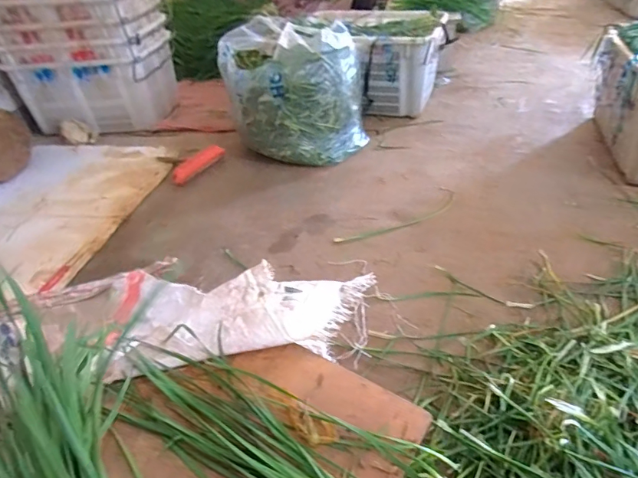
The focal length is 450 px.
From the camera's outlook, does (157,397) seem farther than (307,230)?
No

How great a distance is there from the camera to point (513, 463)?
786 mm

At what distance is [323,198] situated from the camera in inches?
63.81

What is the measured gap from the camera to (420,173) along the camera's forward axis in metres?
1.683

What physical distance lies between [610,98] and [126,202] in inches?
72.05

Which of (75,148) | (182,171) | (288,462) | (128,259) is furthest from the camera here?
(75,148)

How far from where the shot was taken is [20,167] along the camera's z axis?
2.185 m

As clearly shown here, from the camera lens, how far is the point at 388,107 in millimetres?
2096

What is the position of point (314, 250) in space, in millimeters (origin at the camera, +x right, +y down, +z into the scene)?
(-13, 37, 1378)

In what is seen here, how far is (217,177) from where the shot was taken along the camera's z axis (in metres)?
1.833

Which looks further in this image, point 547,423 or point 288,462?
point 547,423

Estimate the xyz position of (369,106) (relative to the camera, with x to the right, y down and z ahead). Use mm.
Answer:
(236, -619, 2104)

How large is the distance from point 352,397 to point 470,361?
0.516 meters

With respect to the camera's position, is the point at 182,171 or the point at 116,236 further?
the point at 182,171

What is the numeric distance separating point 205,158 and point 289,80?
49.7 centimetres

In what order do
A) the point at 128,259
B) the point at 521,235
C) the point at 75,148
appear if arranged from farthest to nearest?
the point at 75,148, the point at 128,259, the point at 521,235

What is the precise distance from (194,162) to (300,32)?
66.5 cm

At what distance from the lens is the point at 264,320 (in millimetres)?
670

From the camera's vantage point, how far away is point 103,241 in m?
1.592

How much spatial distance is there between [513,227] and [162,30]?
2.017 metres

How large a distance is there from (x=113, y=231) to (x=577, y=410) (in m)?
1.493

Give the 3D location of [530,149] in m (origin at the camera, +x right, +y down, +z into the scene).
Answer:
(0.837, -0.354, 1.762)

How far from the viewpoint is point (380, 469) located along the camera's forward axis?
511 millimetres
